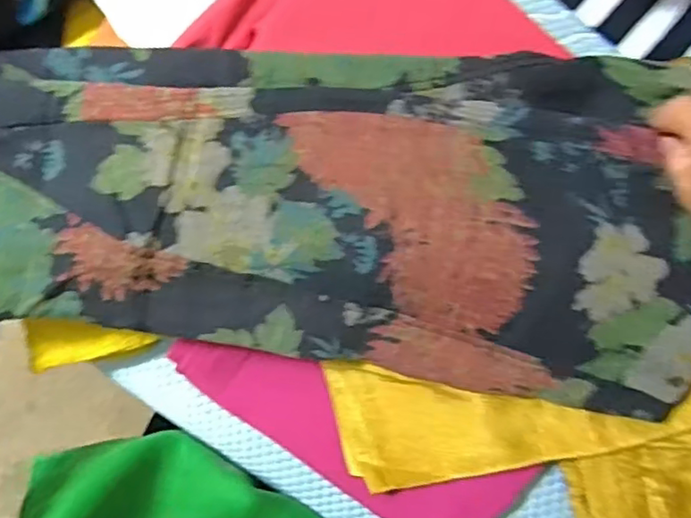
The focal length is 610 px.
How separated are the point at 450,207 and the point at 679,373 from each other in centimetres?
22.0

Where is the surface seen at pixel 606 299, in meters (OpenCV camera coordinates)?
(0.186, 0.027, 0.495)

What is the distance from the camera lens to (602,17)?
532mm

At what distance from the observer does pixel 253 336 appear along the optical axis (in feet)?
1.599

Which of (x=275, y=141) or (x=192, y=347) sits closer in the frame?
(x=275, y=141)

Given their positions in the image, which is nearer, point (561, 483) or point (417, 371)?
point (417, 371)

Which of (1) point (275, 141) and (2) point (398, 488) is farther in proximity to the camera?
(2) point (398, 488)

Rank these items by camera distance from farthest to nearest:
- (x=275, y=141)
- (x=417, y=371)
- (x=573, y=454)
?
(x=573, y=454) → (x=417, y=371) → (x=275, y=141)

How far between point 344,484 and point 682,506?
28.8cm

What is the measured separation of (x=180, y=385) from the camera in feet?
1.893

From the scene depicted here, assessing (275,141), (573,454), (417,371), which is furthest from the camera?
(573,454)

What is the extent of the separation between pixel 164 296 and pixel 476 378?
25.4cm

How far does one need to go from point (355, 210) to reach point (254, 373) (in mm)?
192

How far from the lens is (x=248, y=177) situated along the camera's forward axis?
447 millimetres

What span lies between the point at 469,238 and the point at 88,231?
0.282m

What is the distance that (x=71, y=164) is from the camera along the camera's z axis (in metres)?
0.426

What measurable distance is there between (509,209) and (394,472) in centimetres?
26.0

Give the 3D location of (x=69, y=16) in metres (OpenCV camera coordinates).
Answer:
(-0.225, -0.198, 0.455)

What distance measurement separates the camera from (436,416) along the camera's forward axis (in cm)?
55.3

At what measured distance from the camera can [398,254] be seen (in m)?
0.465

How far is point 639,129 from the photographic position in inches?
17.95

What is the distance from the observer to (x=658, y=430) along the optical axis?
560mm

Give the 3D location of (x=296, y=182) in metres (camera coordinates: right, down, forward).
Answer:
(-0.039, -0.058, 0.454)
